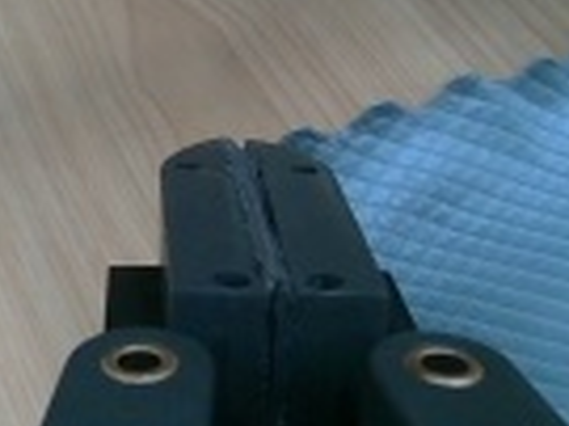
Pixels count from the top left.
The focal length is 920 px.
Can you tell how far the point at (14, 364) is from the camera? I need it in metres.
Roughly 0.148 metres
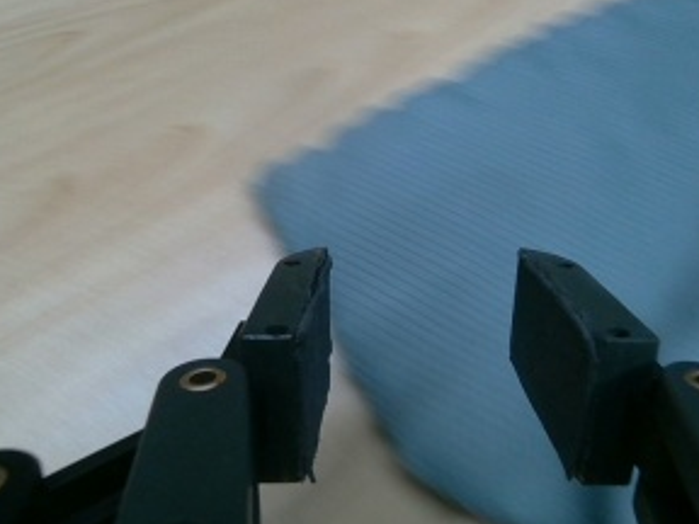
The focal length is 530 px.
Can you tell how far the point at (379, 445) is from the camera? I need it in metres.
Roughly 0.132 metres
